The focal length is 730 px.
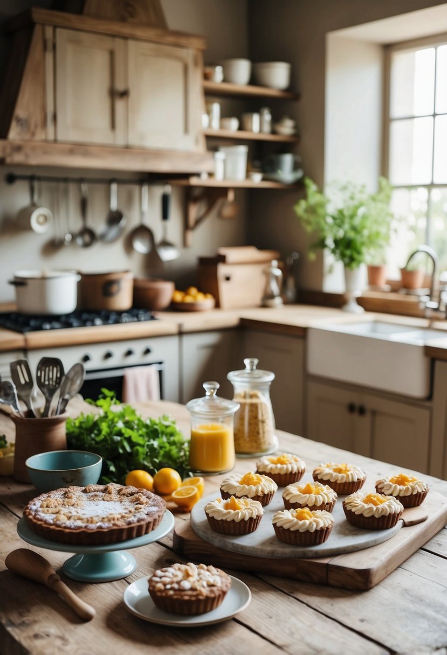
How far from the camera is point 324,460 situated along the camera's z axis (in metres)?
1.66

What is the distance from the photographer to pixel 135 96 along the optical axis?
3.54m

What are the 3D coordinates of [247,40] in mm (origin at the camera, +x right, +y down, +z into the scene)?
(149, -1768, 4469)

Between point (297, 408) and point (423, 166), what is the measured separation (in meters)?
1.59

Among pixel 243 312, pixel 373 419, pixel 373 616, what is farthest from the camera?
pixel 243 312

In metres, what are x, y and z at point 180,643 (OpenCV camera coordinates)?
(-0.06, 0.41, 0.95)

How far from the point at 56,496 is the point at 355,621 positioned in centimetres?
50

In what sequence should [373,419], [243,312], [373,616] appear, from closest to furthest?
[373,616]
[373,419]
[243,312]

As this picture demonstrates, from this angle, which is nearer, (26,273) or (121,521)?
(121,521)

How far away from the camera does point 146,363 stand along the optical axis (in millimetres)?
3385

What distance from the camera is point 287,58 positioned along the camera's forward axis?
426 centimetres

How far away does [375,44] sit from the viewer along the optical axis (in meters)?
4.16

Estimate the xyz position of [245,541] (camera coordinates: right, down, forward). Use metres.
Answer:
(0.03, 0.35, 1.17)

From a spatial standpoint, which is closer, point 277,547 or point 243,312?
point 277,547

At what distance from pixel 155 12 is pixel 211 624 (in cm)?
332

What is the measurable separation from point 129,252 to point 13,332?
1164mm

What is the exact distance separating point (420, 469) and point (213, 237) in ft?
6.78

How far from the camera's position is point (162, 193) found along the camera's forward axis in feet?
13.6

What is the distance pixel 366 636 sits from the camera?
3.15ft

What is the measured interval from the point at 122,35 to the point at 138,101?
0.31 meters

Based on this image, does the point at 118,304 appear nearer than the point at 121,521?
No

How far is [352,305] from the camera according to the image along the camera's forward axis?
390 centimetres

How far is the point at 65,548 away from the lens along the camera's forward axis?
3.38 ft
